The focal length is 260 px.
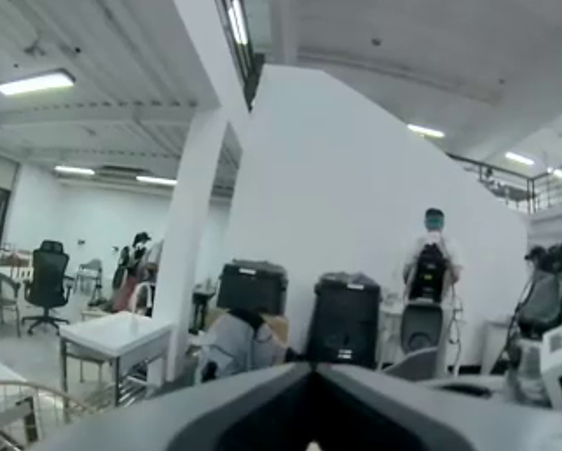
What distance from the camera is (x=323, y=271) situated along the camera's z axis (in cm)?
280.0

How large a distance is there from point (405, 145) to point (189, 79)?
2.580 m

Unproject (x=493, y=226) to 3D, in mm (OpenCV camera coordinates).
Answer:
(2800, -8, 2852)

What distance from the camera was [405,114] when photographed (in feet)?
22.887

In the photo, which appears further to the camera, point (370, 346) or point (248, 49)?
point (248, 49)

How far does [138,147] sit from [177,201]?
275.2cm

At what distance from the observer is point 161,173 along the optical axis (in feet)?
14.612

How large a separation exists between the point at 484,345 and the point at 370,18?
19.707ft

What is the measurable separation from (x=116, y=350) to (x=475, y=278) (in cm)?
366.8

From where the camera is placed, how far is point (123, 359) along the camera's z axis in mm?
1301

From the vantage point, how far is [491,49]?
3.914 metres

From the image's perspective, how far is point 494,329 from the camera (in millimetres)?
2273

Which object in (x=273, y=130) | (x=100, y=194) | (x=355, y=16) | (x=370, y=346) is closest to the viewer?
(x=370, y=346)

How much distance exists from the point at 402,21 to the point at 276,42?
2570 millimetres

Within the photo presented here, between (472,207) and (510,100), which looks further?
(510,100)

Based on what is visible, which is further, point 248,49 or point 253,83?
point 253,83

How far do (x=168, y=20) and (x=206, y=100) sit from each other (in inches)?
34.39

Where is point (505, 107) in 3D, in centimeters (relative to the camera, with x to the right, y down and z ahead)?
(582.2, -319.6, 519.3)

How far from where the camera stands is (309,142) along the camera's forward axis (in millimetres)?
3059

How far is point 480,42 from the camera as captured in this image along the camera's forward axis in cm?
388.4

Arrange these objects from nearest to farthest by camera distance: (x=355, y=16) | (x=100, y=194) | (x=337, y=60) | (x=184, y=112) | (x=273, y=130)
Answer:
(x=184, y=112), (x=273, y=130), (x=355, y=16), (x=100, y=194), (x=337, y=60)

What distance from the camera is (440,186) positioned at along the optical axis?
9.696ft

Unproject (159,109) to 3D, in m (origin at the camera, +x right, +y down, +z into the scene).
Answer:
(-1.374, -1.304, 2.723)
